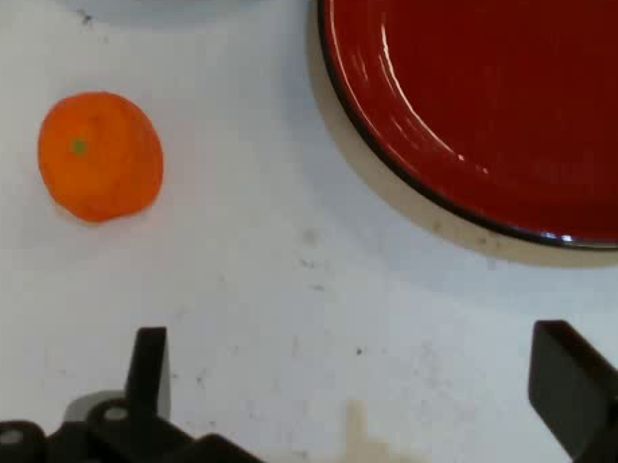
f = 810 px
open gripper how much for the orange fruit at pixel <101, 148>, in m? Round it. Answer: 0.06 metres
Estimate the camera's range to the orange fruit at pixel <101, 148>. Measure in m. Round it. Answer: 0.39 metres
